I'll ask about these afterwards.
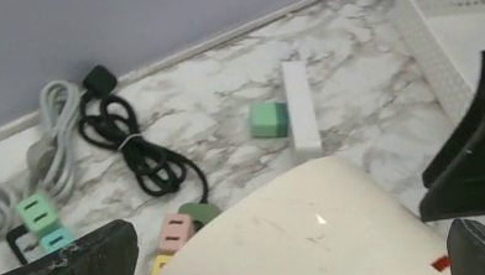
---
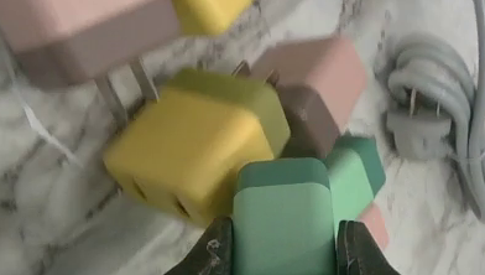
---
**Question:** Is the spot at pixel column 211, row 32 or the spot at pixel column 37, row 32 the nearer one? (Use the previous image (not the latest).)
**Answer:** the spot at pixel column 37, row 32

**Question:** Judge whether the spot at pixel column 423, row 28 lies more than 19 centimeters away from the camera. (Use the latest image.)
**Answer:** yes

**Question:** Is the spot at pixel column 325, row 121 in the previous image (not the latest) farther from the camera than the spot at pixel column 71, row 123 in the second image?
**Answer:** yes

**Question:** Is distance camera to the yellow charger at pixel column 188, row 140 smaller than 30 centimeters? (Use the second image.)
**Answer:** yes

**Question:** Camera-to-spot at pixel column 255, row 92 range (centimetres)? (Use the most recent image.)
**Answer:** approximately 16.8 centimeters

